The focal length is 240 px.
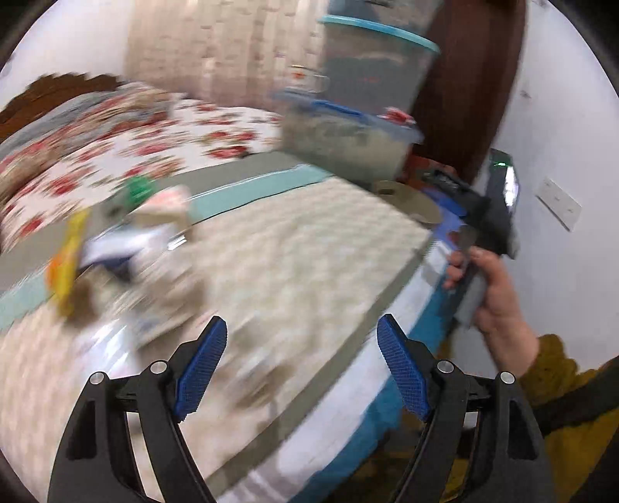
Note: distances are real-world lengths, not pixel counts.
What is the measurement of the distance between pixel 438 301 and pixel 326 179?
1.267 feet

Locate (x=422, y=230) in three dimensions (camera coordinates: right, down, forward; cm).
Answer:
(25.7, -6.4, 46.3)

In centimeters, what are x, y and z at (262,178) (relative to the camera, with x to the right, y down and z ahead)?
(-8.9, -17.9, 49.7)

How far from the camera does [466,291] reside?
0.232m

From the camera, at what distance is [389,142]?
589 mm

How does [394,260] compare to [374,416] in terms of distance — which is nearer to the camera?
[374,416]

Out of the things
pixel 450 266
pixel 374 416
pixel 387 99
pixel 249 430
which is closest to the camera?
pixel 249 430

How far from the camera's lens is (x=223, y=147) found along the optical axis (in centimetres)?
78.4

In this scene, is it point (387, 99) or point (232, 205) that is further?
point (387, 99)

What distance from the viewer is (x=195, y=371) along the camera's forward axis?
76 millimetres

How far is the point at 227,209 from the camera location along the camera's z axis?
0.381 m

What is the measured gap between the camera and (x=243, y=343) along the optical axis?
0.215 m

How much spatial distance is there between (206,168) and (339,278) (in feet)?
1.399

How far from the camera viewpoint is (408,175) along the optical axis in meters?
1.235

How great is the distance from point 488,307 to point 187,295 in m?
0.327

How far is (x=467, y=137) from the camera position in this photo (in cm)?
101.2

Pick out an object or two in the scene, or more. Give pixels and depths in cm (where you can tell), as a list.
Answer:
- yellow wrapper (68, 259)
- floral cover (128, 136): 86.8 cm
- cream mat (294, 263): 31.2 cm

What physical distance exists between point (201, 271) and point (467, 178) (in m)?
1.483
